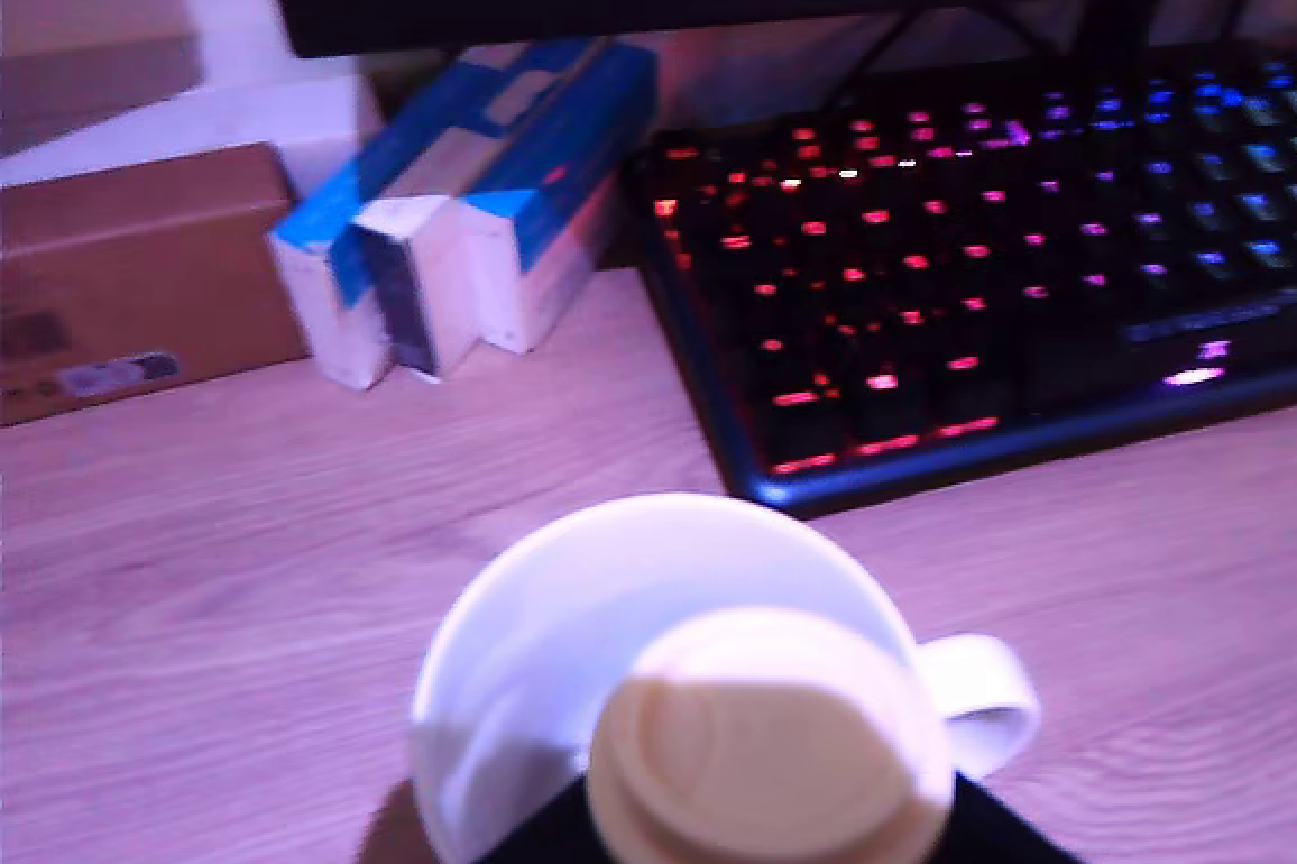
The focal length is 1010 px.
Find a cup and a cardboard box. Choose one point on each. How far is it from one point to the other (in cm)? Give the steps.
Cup: at (555, 622), depth ~ 18.4 cm
Cardboard box: at (138, 270), depth ~ 26.2 cm
Difference in the image plane ~ 14.6 cm
Depth difference = 26.2 - 18.4 = 7.8 cm
Distance = sqrt(difference in the image plane**2 + depth difference**2) = sqrt(14.6**2 + 7.8**2) = 16.6 cm
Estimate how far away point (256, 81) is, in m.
0.31
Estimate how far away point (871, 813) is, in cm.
9.5
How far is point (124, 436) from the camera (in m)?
0.28
